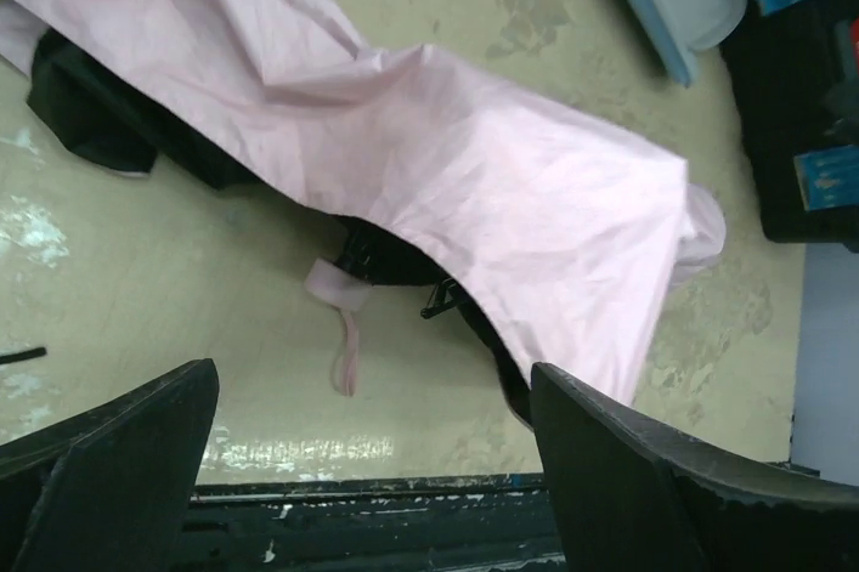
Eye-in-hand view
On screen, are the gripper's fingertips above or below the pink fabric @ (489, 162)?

below

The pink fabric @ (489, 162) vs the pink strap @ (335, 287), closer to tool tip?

the pink fabric

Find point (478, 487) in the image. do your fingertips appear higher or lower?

higher

